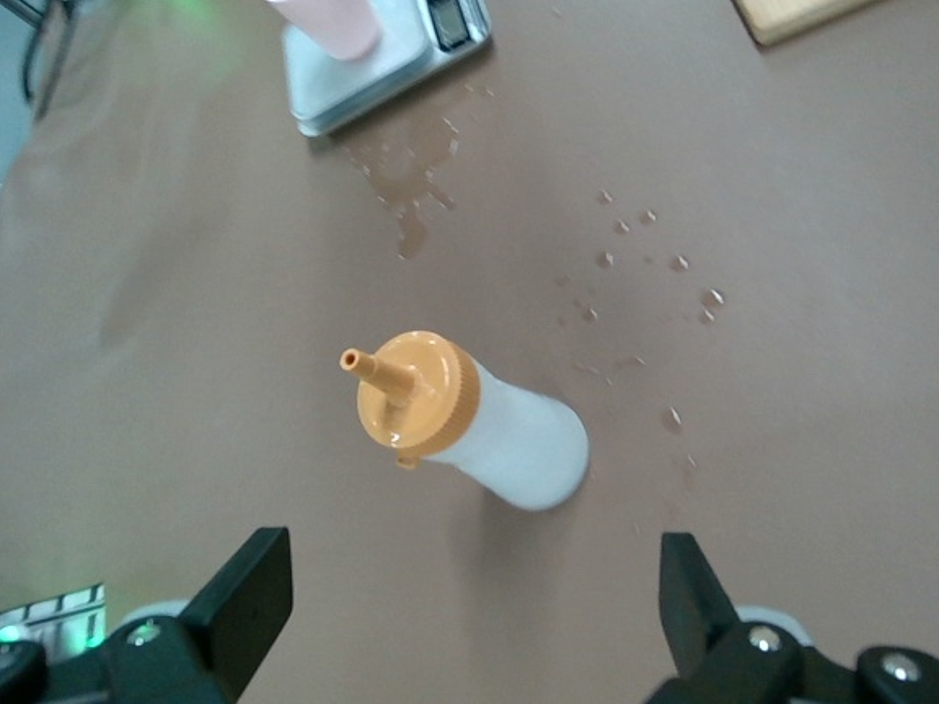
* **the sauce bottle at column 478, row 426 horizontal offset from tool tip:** 0.8 centimetres left.
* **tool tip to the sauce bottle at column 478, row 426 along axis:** 11.7 centimetres.
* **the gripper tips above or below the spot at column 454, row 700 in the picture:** Above.
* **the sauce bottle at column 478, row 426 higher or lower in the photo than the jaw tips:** Higher.
